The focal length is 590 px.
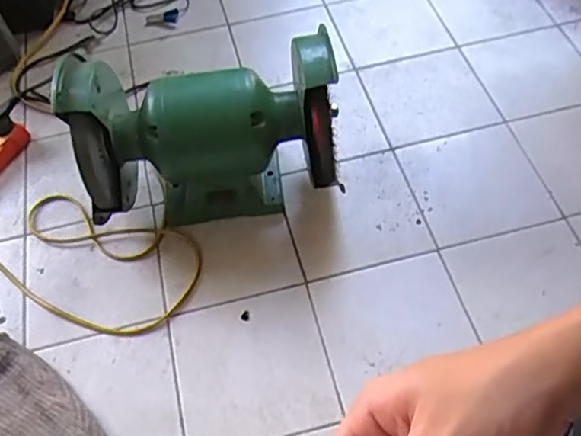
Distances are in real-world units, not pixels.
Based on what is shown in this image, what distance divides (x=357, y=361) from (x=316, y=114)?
0.33 meters

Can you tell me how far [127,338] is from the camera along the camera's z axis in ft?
2.67

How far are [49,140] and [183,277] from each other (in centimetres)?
38.9

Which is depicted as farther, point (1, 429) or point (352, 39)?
point (352, 39)

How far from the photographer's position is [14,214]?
94.6 centimetres

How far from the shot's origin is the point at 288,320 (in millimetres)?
814

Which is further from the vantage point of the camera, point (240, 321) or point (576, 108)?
point (576, 108)

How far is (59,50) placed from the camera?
1.17 meters

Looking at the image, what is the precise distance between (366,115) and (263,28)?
303mm

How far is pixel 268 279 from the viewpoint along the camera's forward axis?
2.780ft

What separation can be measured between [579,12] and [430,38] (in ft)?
0.95

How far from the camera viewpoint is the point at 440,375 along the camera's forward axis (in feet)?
0.87

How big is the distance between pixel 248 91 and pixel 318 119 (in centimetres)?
9.9

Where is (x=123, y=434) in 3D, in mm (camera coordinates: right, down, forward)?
(-208, 269, 740)

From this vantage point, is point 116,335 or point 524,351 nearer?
point 524,351

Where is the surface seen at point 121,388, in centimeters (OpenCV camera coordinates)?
(-22.0, 22.2, 77.4)

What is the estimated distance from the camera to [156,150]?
78.4cm

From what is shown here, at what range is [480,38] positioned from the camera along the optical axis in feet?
3.65

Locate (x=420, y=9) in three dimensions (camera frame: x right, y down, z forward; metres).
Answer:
(0.260, -0.415, 1.184)

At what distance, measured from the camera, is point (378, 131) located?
993mm

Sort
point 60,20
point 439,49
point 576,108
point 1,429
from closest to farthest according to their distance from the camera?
point 1,429 → point 576,108 → point 439,49 → point 60,20

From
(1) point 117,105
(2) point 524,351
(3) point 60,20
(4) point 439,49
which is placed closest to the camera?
(2) point 524,351

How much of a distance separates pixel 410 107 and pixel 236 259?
1.327 ft
